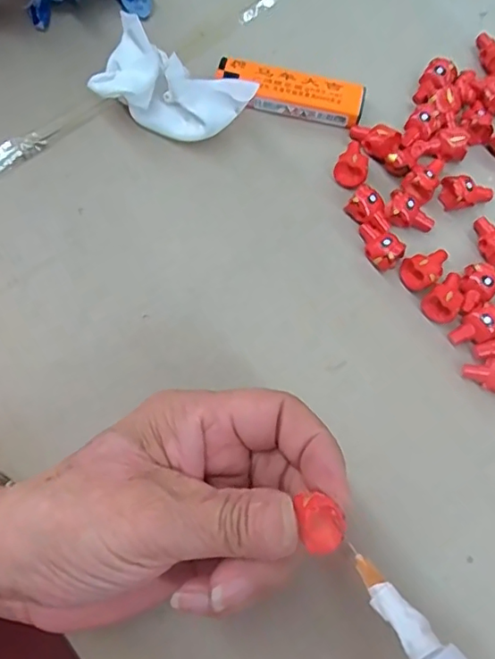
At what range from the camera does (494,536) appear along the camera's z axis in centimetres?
24.2

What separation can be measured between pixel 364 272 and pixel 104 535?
177 mm

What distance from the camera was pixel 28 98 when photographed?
306 millimetres

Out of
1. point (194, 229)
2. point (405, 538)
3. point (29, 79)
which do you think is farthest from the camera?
point (29, 79)

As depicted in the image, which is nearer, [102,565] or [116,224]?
[102,565]

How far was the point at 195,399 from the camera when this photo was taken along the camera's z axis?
0.651 feet

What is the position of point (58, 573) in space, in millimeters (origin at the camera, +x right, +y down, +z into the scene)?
(-60, 78, 175)

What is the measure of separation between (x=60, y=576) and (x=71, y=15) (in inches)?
12.21

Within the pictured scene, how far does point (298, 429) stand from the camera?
7.63 inches

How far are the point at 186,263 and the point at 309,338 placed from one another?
7.2 centimetres

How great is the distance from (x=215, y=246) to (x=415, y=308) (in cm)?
10.5

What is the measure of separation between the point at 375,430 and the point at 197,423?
3.96 inches

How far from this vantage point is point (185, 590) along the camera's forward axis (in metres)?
0.190

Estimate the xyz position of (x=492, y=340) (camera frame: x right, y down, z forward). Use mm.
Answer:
(115, 5, 260)

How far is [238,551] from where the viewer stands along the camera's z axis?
0.592 ft

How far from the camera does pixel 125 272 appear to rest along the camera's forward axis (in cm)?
27.5

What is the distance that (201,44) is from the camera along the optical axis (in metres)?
0.325

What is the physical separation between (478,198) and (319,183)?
8.2 cm

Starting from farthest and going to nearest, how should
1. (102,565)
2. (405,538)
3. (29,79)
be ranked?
(29,79) → (405,538) → (102,565)

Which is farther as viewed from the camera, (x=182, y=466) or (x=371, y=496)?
(x=371, y=496)

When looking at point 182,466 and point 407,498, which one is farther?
point 407,498

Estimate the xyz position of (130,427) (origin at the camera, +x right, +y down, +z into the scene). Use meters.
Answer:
(-0.042, 0.035, 0.194)

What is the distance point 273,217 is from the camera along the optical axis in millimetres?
288
